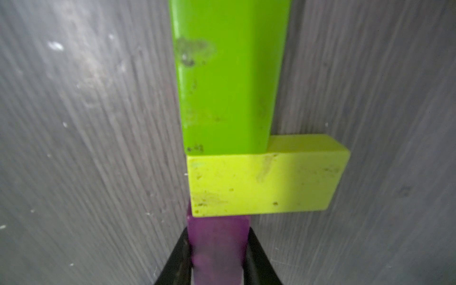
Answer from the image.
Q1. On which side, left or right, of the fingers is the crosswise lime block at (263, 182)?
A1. Right

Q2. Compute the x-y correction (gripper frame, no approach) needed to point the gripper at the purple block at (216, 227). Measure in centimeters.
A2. 0.2 cm to the left, then 2.4 cm up

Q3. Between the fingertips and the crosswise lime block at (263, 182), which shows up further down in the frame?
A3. The fingertips

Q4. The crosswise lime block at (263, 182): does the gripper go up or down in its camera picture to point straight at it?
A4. Up

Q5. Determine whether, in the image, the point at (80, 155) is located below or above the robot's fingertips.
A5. Above

